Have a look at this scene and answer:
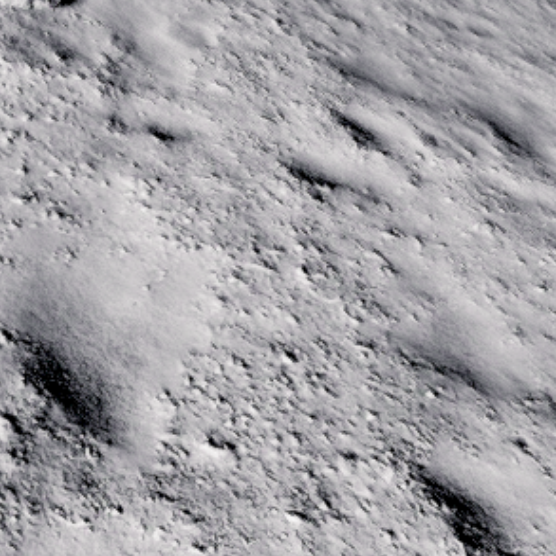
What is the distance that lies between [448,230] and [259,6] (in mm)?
3967

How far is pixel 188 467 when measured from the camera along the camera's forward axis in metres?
3.11

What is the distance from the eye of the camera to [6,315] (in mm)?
3608

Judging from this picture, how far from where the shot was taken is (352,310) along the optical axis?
4388 millimetres

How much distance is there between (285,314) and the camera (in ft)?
13.7

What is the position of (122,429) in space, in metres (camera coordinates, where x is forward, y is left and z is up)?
(3.20, 0.86, -0.84)

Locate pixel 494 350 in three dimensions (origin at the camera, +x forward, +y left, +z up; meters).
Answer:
(4.45, -1.55, -0.55)

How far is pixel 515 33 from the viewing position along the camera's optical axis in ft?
32.5

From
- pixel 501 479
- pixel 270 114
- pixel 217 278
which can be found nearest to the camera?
pixel 501 479

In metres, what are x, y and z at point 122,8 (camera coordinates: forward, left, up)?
(6.95, 1.66, 2.73)

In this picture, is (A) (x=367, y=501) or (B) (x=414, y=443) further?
(B) (x=414, y=443)

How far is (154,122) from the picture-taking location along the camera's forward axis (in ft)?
18.7

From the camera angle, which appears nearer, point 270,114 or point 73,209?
point 73,209

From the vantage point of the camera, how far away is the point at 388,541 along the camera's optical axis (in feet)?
9.92

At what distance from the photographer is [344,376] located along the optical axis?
12.7 feet

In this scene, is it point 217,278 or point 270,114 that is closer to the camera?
point 217,278

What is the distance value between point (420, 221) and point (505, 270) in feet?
2.74

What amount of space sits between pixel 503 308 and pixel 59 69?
4392mm

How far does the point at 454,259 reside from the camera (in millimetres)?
5243

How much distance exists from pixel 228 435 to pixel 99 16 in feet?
16.7

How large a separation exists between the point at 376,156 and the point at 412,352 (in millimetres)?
2601

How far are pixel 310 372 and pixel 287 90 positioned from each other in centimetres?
377

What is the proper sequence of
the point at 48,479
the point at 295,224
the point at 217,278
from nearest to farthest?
the point at 48,479, the point at 217,278, the point at 295,224
